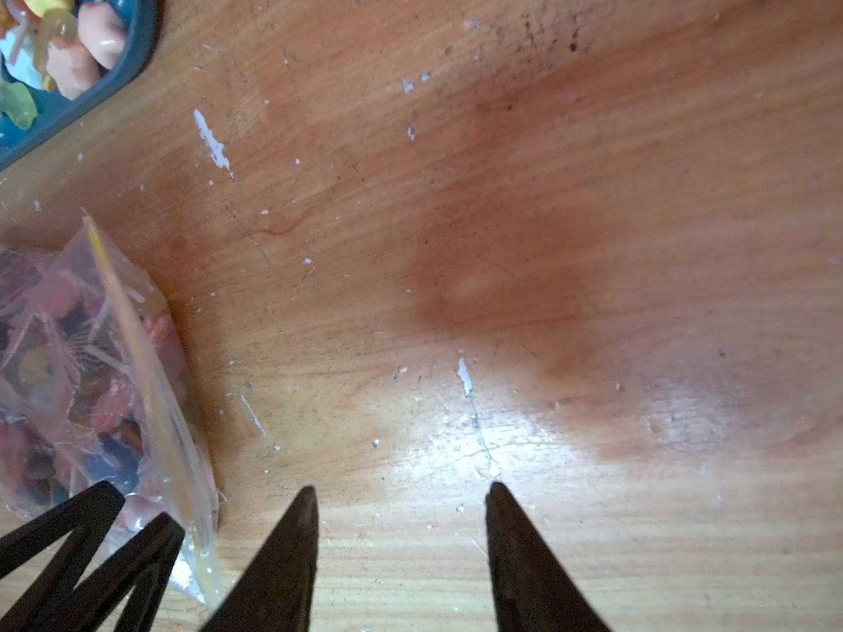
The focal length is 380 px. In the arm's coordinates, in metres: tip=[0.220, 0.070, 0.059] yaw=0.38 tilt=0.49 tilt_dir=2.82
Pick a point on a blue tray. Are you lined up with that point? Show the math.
Blue tray: pixel (61, 110)
Where the gripper would land: (456, 416)
Offset right in the image ≈ -0.194 m
Offset up in the image ≈ 0.114 m
Image right, in the arm's axes = (cos(yaw), sin(yaw)) = (cos(0.38), sin(0.38)) = (0.929, 0.371)
Image up, in the arm's axes = (-sin(yaw), cos(yaw)) = (-0.371, 0.929)
Move = offset right × image right + offset up × image up = -0.194 × (0.929, 0.371) + 0.114 × (-0.371, 0.929) = (-0.223, 0.034) m
Goal = tip + move = (0.220, 0.070) + (-0.223, 0.034) = (-0.003, 0.104) m
Distance to move = √((-0.223)² + 0.034²) = 0.226 m
Lined up (within 0.02 m)? 0.226 ≥ 0.02, so no
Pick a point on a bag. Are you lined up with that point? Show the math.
Bag: pixel (61, 341)
Where the gripper would land: (456, 416)
Offset right in the image ≈ -0.208 m
Offset up in the image ≈ 0.007 m
Image right, in the arm's axes = (cos(yaw), sin(yaw)) = (cos(0.38), sin(0.38)) = (0.929, 0.371)
Image up, in the arm's axes = (-sin(yaw), cos(yaw)) = (-0.371, 0.929)
Move = offset right × image right + offset up × image up = -0.208 × (0.929, 0.371) + 0.007 × (-0.371, 0.929) = (-0.196, -0.071) m
Goal = tip + move = (0.220, 0.070) + (-0.196, -0.071) = (0.024, -0.001) m
Distance to move = √((-0.196)² + (-0.071)²) = 0.208 m
Lined up (within 0.02 m)? 0.208 ≥ 0.02, so no
